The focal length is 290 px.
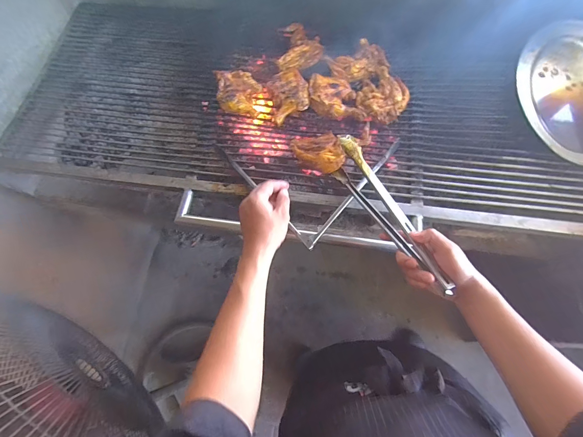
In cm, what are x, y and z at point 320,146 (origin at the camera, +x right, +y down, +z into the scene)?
(6.4, -15.9, 64.7)

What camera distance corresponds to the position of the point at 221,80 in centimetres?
73.7

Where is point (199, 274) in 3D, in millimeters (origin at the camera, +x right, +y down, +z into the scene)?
(-483, 295, 1541)

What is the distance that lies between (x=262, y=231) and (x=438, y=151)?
18.28 inches

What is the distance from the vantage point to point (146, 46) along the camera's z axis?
2.941 ft

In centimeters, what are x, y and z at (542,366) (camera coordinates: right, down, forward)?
(31.4, 18.5, 36.6)

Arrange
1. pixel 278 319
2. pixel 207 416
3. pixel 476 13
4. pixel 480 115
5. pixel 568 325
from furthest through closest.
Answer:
pixel 278 319, pixel 568 325, pixel 480 115, pixel 476 13, pixel 207 416

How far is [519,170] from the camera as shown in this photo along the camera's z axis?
2.044 feet

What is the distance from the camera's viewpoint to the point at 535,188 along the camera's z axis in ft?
2.003

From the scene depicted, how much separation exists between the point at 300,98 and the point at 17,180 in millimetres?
770

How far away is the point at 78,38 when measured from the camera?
0.912 meters

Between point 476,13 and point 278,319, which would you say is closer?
point 476,13

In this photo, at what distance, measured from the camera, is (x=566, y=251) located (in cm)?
73.2

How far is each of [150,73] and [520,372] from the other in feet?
3.538

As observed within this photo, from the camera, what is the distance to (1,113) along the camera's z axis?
0.767 m

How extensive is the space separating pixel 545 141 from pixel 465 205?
0.220m

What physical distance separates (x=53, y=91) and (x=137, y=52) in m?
0.259

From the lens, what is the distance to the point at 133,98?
0.865 m

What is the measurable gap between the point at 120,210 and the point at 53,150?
0.227 meters

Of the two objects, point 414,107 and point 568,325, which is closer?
point 414,107

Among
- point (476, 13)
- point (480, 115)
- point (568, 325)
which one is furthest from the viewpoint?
point (568, 325)

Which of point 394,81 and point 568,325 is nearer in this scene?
point 394,81

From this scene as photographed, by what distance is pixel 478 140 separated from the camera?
0.655 meters
